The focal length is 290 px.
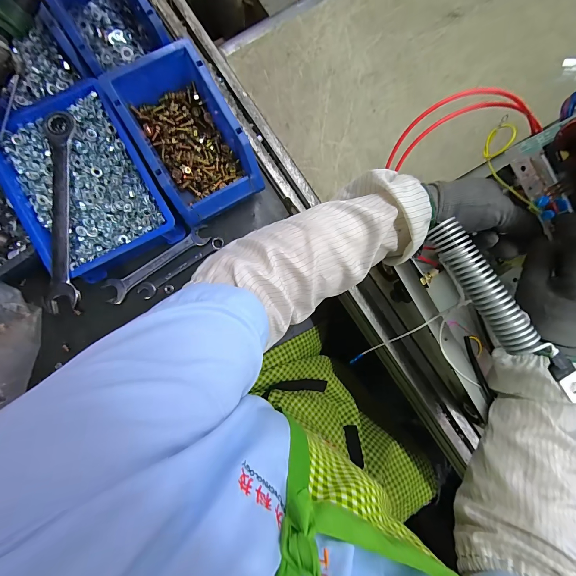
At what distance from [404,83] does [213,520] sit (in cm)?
56.6

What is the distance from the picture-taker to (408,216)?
272mm

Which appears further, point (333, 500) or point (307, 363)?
point (307, 363)

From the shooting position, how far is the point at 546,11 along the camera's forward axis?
1.535ft

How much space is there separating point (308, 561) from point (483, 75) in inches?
25.27

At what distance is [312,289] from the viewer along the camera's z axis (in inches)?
10.86

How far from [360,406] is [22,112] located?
789 mm

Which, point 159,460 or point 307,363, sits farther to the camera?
point 307,363

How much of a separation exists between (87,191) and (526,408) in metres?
0.548

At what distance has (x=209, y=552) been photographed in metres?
0.121

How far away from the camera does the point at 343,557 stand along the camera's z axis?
17.8 cm

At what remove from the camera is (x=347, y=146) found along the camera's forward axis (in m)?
0.430

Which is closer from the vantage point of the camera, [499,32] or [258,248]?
[258,248]

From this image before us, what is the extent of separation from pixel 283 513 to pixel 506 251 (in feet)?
1.118

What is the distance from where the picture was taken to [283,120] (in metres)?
0.422

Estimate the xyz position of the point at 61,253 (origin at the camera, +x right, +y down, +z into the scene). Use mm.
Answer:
(-247, -37, 313)

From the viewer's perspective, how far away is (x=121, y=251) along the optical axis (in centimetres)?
32.3

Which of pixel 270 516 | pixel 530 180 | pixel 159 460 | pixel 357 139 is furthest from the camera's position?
pixel 357 139

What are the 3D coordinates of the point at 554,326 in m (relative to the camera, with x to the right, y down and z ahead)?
(0.279, 0.040, 0.300)

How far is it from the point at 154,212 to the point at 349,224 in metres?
0.233

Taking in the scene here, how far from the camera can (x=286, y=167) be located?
42.2 cm

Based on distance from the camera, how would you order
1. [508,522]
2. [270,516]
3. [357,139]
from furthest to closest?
[357,139] > [508,522] > [270,516]

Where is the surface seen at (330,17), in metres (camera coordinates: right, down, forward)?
(0.064, -0.405, 0.430)
